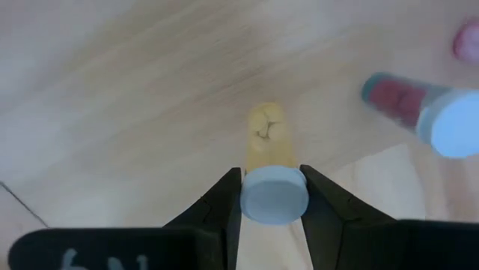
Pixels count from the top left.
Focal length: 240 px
Q1. teleop here, will the white cap seen at (275,197) fit between the pads at 4.7 cm open?
A1. Yes.

Q2. What's the distance from my viewpoint to the white cap seen at (275,197)? No need to be exact. Use a full sentence.
A2. The white cap seen at (275,197) has a depth from the camera of 8 cm.

